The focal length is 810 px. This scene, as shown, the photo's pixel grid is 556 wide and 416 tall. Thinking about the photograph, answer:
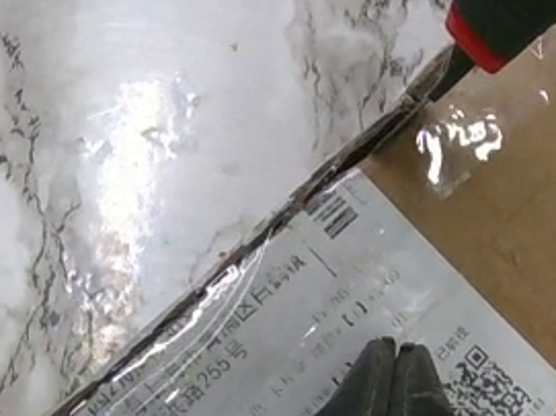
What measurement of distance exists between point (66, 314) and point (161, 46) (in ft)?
0.267

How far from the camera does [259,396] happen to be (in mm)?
150

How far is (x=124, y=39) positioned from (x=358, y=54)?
0.224ft

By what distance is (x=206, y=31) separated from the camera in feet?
0.814

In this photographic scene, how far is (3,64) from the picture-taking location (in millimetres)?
236

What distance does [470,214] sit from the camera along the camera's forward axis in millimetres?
164

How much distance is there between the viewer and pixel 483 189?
6.54 inches

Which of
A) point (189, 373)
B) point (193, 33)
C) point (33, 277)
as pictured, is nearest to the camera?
point (189, 373)

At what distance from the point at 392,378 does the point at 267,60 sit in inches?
5.75

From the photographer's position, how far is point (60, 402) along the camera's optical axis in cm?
20.9

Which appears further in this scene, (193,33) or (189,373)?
(193,33)

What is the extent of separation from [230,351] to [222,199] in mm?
84

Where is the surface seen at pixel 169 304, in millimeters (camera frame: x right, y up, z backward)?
(-28, -26, -221)

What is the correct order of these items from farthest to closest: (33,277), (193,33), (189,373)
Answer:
(193,33)
(33,277)
(189,373)

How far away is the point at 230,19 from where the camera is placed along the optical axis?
0.251m

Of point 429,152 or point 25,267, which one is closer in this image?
point 429,152

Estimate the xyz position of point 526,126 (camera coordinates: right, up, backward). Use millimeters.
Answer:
(55, 18, -172)

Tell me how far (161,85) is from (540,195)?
11.9 centimetres

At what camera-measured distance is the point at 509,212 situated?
16.5 cm

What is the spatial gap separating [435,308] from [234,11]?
0.427 ft

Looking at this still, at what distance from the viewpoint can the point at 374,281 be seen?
15.9 cm

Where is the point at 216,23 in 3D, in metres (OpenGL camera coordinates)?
(-0.017, 0.054, -0.250)

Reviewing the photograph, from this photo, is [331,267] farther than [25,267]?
No
